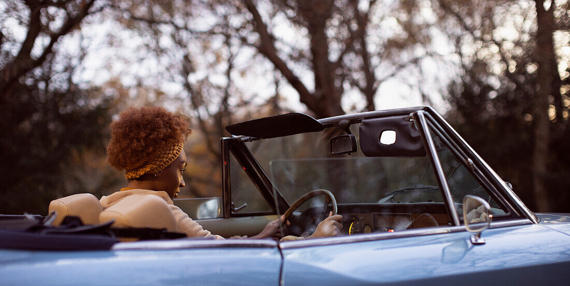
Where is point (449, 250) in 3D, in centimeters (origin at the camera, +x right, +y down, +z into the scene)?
(71, 46, 178)

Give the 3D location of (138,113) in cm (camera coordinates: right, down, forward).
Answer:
(-78, -16, 219)

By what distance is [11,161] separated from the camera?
9.12 meters

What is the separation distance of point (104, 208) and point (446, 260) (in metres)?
1.70

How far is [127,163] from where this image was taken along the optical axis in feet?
7.00

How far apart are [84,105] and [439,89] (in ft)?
34.4

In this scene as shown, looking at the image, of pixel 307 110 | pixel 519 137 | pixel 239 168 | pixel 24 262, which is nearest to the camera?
pixel 24 262

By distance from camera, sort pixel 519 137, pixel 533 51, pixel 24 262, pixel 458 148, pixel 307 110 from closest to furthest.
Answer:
pixel 24 262 < pixel 458 148 < pixel 533 51 < pixel 519 137 < pixel 307 110

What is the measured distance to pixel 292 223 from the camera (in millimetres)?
3316

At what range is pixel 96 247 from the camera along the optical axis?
140 cm

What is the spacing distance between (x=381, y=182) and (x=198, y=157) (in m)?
12.5

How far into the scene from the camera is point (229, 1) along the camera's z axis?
11.0 metres

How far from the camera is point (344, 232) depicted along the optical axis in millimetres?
3031

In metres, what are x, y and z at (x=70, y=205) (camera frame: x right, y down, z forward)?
(-1.01, 0.30, 1.95)

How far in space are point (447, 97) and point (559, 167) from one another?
3.56 meters

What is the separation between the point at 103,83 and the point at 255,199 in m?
11.2

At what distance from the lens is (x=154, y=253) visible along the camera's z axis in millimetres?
1438

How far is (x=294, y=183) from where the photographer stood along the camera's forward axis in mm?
3443

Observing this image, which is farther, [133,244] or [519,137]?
[519,137]

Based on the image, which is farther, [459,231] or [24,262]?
[459,231]

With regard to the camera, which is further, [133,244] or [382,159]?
[382,159]

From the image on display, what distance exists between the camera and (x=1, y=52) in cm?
602

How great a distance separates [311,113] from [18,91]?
722 cm
